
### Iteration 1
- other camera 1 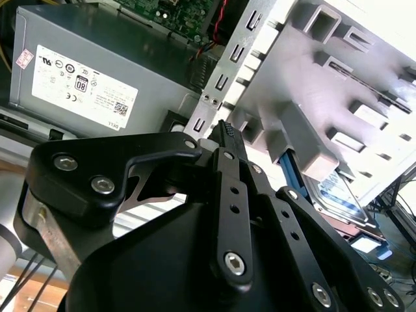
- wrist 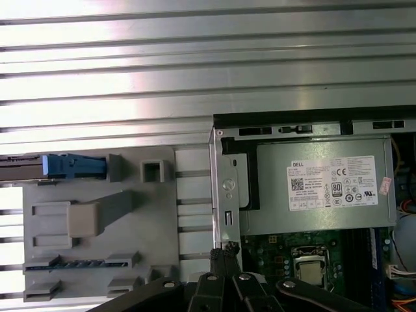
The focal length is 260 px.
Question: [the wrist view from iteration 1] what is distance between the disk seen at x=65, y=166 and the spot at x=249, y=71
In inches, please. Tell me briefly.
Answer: Approximately 10.9 inches.


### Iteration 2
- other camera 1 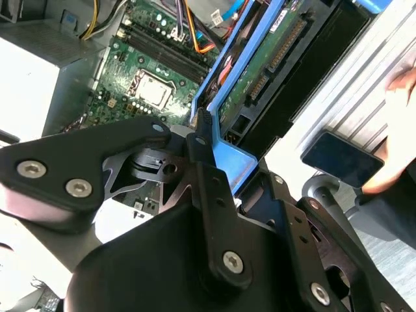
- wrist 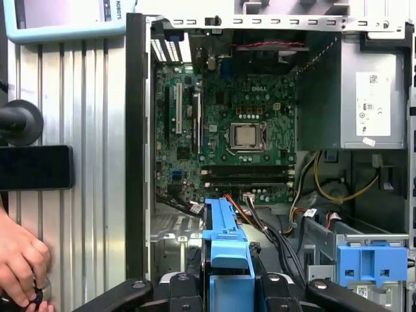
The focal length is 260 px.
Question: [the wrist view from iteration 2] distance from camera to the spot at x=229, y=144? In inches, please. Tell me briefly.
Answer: It's about 17.6 inches away.

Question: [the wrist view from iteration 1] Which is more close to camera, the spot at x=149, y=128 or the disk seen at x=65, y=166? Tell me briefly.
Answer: The disk seen at x=65, y=166, it seems.

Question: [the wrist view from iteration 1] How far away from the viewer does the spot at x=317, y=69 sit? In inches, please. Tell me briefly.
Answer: Estimated at 15.0 inches.

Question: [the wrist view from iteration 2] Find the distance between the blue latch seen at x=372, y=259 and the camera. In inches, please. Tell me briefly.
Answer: It's about 12.0 inches away.

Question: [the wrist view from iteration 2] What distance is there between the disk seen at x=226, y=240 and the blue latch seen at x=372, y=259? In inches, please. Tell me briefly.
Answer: Approximately 10.4 inches.

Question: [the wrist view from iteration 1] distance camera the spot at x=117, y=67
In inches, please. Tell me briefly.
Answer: Estimated at 14.8 inches.

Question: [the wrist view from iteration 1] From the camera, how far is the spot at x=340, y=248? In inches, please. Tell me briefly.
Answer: The depth is 14.0 inches.

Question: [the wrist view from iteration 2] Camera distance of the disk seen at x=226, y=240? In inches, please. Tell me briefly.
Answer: I'd estimate 5.4 inches.

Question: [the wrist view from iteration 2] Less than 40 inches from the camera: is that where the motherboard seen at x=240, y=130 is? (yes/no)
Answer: Yes

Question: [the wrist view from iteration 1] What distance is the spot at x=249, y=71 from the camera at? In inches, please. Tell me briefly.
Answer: The depth is 15.0 inches.

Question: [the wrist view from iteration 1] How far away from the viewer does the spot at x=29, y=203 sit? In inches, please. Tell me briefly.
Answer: Its depth is about 14.2 inches.

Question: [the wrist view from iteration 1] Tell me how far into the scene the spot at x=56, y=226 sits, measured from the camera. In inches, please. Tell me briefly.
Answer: It's roughly 14.2 inches from the lens.

